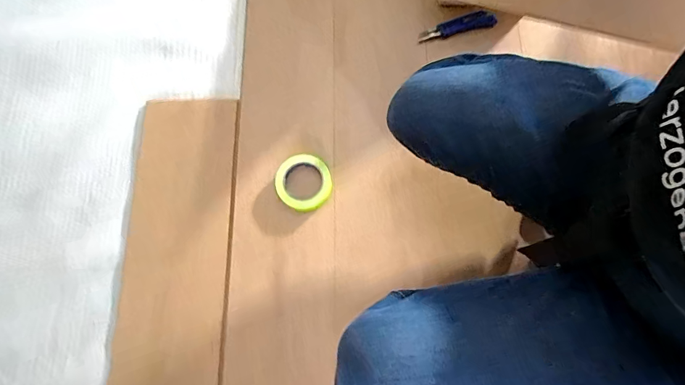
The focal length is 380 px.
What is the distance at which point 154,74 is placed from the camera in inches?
34.27

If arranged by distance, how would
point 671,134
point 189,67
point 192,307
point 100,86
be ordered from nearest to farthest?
point 671,134 < point 192,307 < point 100,86 < point 189,67

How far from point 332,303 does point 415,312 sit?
379 millimetres

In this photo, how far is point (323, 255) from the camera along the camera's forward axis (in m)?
0.735

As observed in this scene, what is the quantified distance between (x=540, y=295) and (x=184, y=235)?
0.638m

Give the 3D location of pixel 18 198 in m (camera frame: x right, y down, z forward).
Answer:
(-0.693, 0.014, 0.806)

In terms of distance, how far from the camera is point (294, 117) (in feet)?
2.829

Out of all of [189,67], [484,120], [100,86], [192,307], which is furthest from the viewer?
[189,67]

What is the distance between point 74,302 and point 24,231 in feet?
0.622

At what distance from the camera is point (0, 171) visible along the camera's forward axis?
0.809m

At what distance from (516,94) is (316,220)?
0.432 m

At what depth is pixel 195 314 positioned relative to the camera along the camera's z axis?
0.708 meters

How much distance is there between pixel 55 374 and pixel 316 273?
1.872 ft

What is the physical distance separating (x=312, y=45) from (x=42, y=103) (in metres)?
0.584

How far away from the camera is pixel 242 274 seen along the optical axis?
2.396ft

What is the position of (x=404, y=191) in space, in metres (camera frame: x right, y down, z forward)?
(0.127, -0.002, 0.771)

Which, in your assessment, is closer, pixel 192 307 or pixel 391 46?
pixel 192 307

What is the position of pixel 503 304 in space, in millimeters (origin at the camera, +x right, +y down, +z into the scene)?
(146, 101, 340)

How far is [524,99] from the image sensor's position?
0.461m

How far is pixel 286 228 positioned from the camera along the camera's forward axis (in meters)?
0.755

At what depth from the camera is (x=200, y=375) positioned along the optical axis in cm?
67.7

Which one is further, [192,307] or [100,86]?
[100,86]

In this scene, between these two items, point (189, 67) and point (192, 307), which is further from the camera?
point (189, 67)
